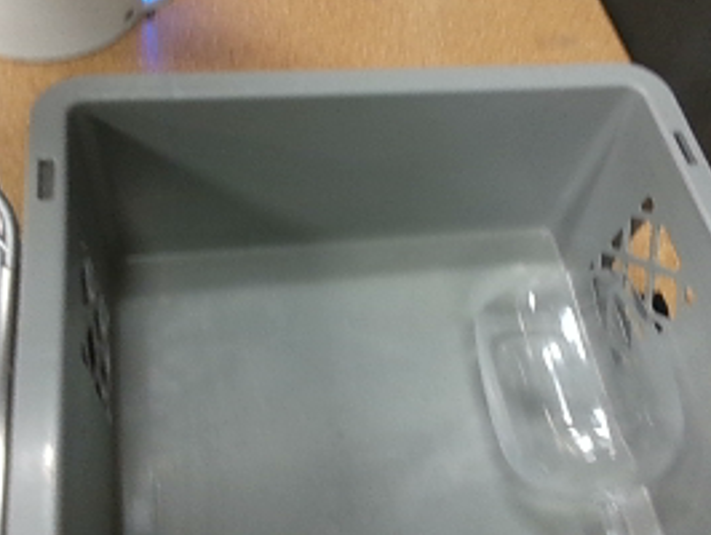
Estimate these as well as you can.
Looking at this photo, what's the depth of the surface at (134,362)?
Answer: 41.2 cm
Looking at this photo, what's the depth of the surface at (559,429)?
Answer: 42.1 cm
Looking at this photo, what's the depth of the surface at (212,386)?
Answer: 41.1 cm
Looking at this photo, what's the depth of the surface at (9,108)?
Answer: 54.6 cm
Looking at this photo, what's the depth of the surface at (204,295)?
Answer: 43.8 cm
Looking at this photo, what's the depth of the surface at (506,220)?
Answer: 48.2 cm
